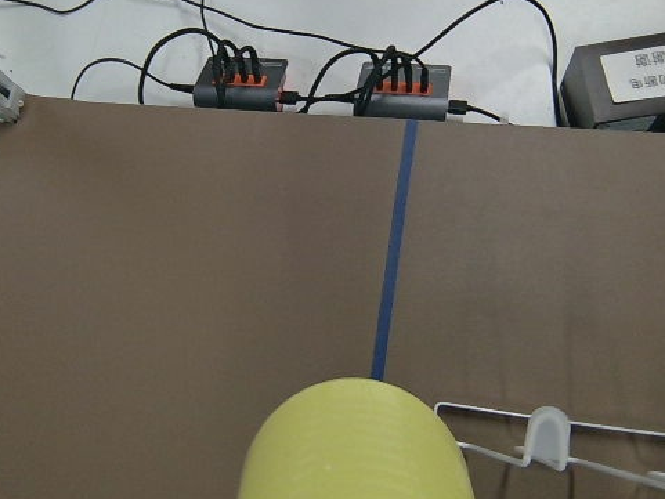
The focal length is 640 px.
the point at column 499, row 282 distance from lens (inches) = 20
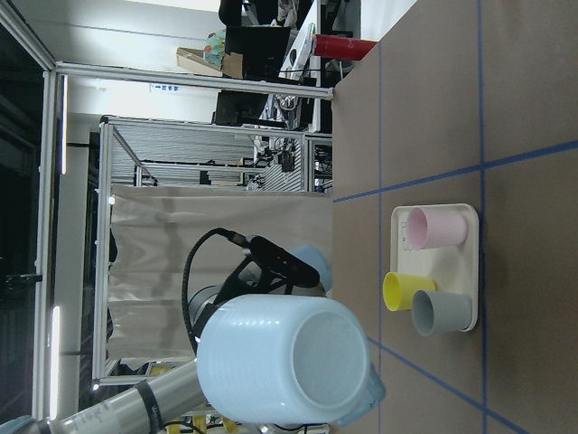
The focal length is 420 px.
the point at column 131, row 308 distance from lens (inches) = 74
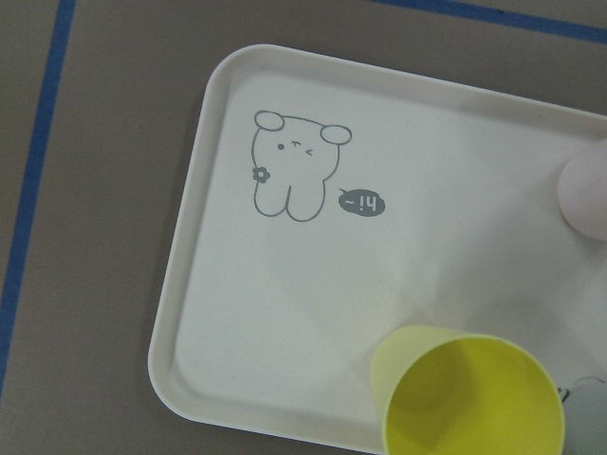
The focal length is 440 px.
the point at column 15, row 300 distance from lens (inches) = 10
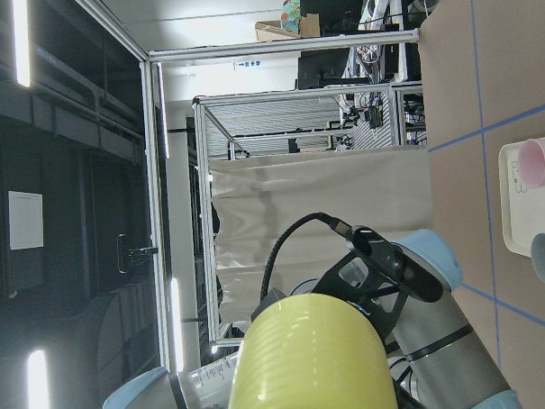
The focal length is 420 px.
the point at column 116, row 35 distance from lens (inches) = 46
